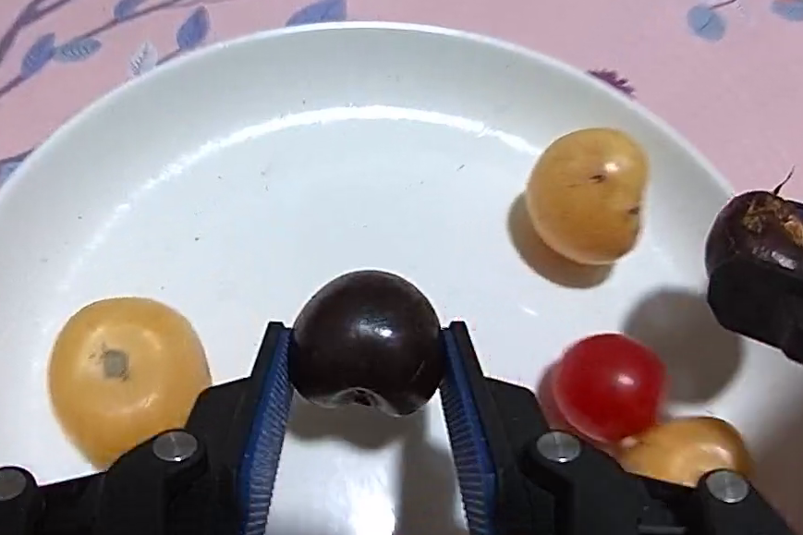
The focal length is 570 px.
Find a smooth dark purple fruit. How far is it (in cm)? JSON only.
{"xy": [369, 332], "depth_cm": 10.7}
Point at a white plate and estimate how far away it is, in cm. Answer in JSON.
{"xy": [281, 91], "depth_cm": 19.5}
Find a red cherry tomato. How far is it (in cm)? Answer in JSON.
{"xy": [614, 387], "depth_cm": 12.8}
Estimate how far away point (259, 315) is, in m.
0.16
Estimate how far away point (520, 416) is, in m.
0.09
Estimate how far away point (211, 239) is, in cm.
17.4
